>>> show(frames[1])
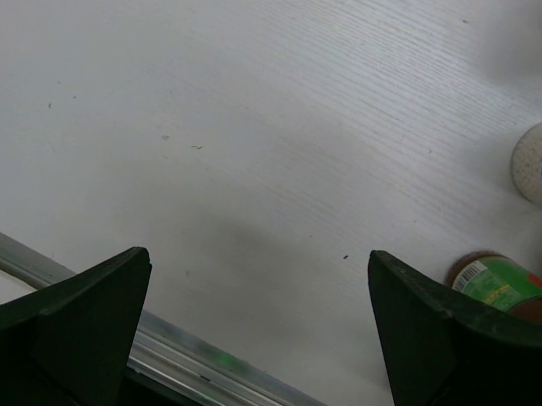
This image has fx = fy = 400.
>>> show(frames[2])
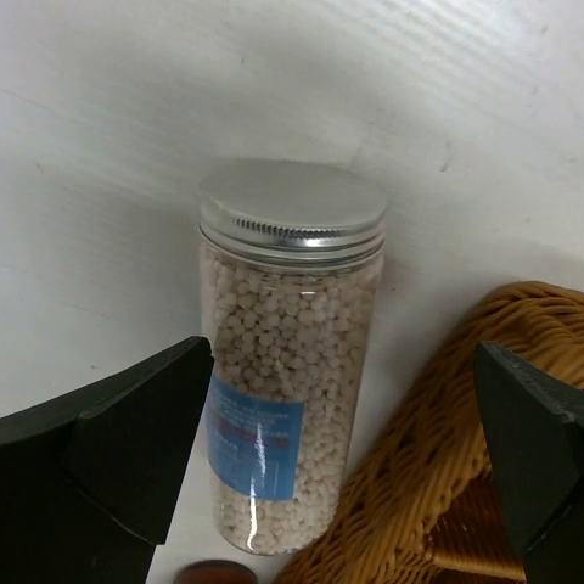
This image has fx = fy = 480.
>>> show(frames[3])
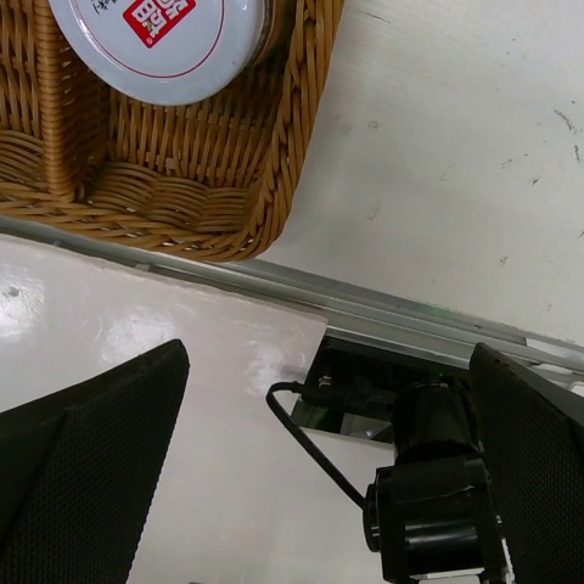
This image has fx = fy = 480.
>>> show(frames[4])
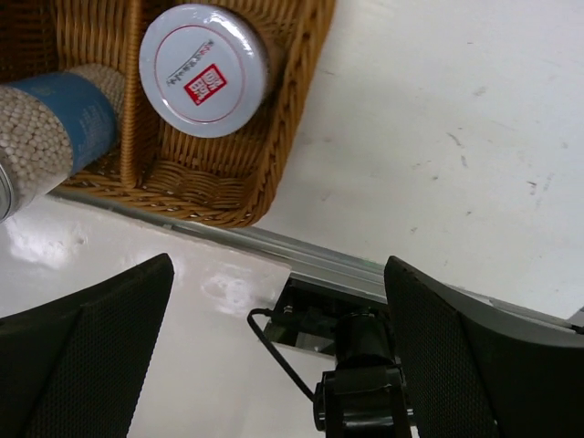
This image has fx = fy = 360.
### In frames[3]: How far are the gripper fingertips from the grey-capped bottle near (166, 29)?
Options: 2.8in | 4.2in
4.2in

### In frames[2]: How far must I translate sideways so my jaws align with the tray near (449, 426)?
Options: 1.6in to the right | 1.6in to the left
1.6in to the right

